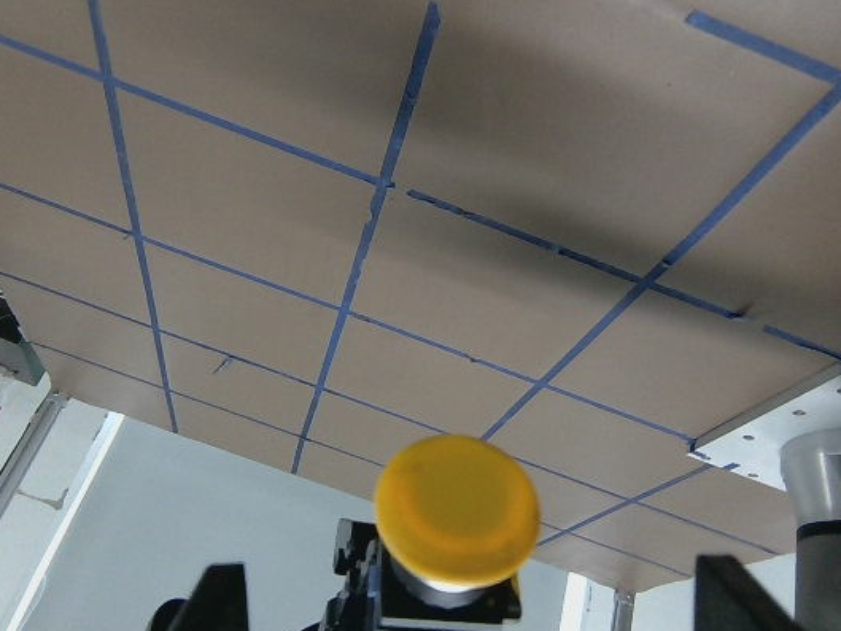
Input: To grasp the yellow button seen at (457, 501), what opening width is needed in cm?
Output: 4.0 cm.
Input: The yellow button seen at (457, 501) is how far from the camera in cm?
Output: 17.7 cm.
